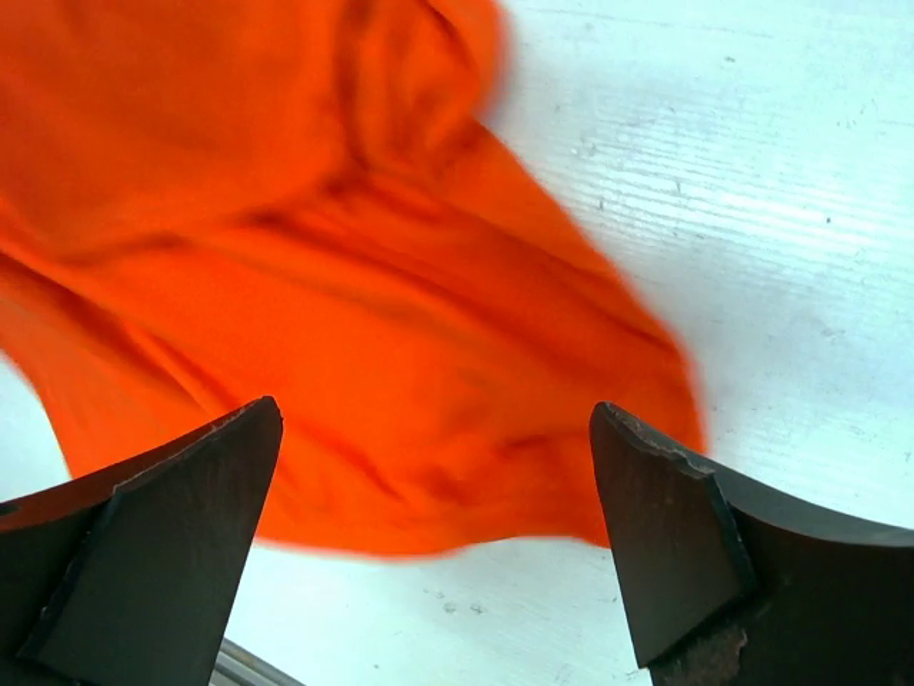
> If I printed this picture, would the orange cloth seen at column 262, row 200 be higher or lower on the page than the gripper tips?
Higher.
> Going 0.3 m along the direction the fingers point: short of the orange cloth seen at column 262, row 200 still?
No.
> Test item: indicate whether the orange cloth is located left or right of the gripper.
Left.
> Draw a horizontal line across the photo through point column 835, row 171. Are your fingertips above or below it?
Below.
